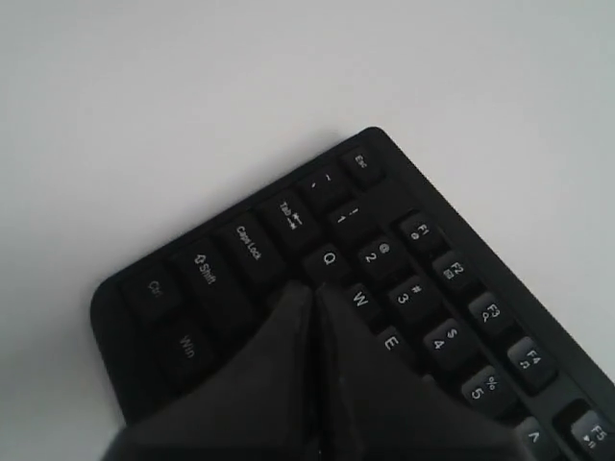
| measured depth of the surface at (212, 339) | 16.6 centimeters |
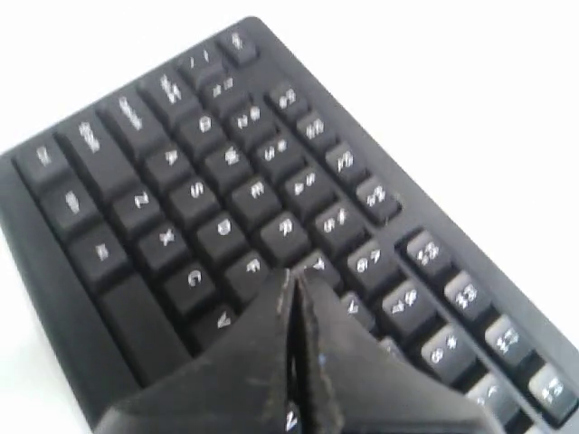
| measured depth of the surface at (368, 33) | 23.6 centimeters |
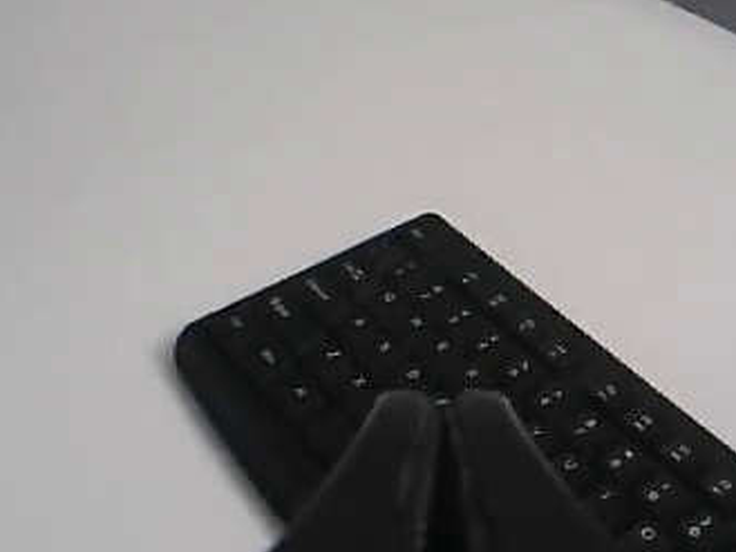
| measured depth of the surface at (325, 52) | 67.9 centimeters |
